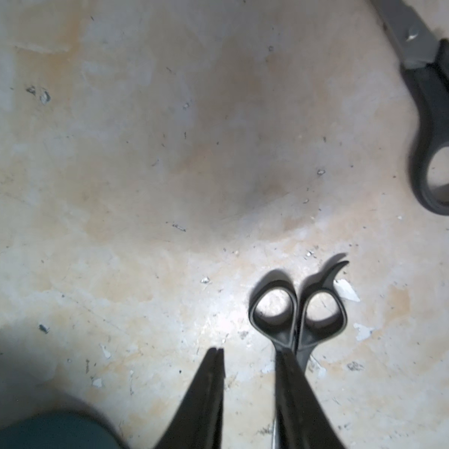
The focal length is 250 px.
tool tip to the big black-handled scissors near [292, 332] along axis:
0.04 m.
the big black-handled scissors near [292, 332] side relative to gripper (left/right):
Right.
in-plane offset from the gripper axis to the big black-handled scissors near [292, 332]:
Right 0.03 m, down 0.03 m.
